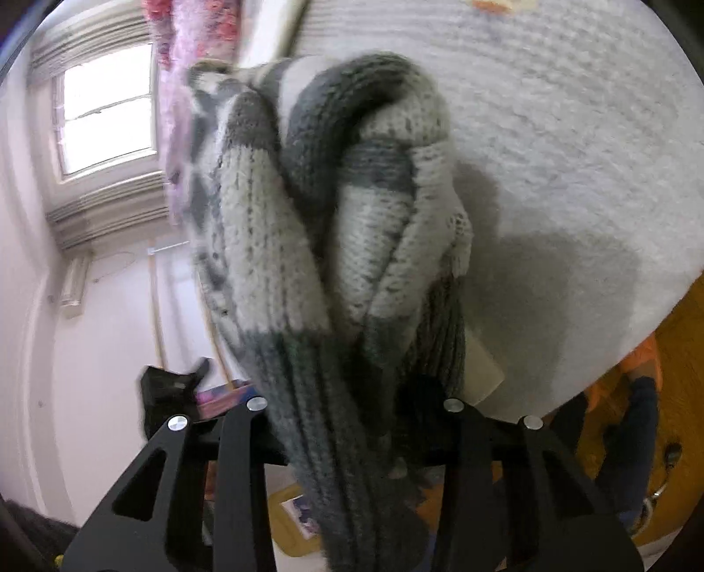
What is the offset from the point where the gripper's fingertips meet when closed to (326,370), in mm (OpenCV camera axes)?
(-7, -18, -69)

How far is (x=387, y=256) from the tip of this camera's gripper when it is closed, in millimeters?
83

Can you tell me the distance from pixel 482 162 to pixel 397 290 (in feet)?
0.388

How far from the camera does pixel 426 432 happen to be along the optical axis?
69 millimetres

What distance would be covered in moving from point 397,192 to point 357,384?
4.9 cm

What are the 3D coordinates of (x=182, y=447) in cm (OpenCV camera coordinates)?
(-4.7, 4.3, 5.4)

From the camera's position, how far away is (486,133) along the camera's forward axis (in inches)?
4.84

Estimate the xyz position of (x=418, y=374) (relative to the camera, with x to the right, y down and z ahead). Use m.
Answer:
(0.023, 0.030, 0.092)

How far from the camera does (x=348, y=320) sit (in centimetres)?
6.4

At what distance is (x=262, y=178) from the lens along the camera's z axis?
5.6cm

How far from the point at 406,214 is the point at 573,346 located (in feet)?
0.394

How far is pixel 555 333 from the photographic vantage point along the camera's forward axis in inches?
4.40

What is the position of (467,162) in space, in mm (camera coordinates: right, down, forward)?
(66, -75, 138)

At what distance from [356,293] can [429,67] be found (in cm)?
17.9

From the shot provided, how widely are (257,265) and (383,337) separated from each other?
3.4 centimetres

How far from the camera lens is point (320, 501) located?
59mm

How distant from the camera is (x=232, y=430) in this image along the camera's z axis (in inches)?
2.46

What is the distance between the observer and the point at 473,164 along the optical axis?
135 millimetres

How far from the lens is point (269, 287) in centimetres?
5.7

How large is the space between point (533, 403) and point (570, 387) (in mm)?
28
